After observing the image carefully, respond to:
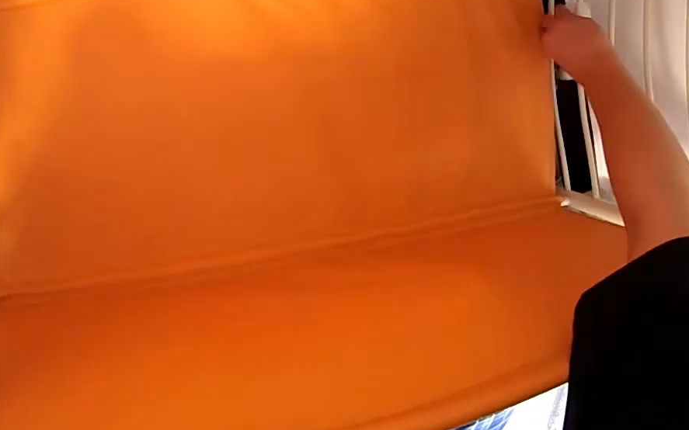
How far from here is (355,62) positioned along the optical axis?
500mm

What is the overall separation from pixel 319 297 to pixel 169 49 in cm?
29.2

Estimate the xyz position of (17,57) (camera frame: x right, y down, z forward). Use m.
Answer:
(-0.331, -0.158, 0.382)

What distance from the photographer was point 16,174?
0.419 meters

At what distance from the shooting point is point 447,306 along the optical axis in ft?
1.084

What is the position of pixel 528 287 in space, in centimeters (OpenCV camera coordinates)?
(13.9, 5.6, 33.9)

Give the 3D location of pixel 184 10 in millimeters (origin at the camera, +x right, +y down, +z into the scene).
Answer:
(-160, -207, 431)

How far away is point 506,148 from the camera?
1.836 ft

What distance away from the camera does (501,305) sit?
1.056 feet

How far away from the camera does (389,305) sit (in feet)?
1.120

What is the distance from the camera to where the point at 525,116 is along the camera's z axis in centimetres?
55.6

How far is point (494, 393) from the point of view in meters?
0.262

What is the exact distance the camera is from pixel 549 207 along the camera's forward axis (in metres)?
0.592
